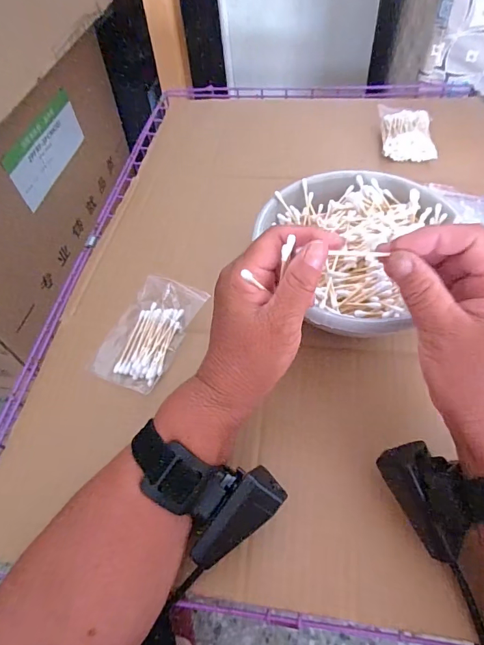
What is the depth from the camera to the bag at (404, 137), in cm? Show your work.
Edge pixels: (381, 151), (437, 152)
Physical size across the line of sight ≈ 7.3 cm
Size in pixels = √((437 − 381)² + (152 − 151)²) = 56 px
Focal length ≈ 400 px
Distance = focal length × physical size / size in pixels = 400 × 7.3 / 56 = 52.1 cm
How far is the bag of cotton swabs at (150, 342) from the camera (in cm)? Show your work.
Edge pixels: (177, 282), (116, 384)
Physical size across the line of sight ≈ 11.2 cm
Size in pixels = √((177 − 116)² + (384 − 282)²) = 119 px
Distance = focal length × physical size / size in pixels = 400 × 11.2 / 119 = 37.6 cm
